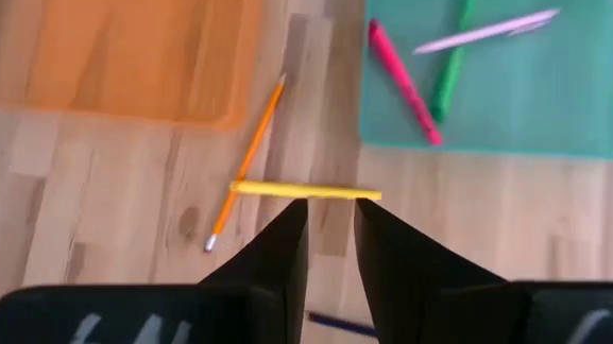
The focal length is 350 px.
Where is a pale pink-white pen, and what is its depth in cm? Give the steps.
Position in the image: (516, 26)
Endpoints: (414, 53), (555, 15)
Size in pixels = sqrt((555 - 414)^2 + (53 - 15)^2) = 146 px
Real size: about 14.3 cm
Depth = focal length * real size / size in pixels = 350 * 14.3 / 146 = 34.3 cm
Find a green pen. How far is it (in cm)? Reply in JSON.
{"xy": [448, 76], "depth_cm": 32.2}
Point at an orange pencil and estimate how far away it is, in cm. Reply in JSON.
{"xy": [269, 110], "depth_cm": 33.4}
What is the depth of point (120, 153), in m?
0.34
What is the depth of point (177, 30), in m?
0.35
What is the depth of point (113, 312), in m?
0.04
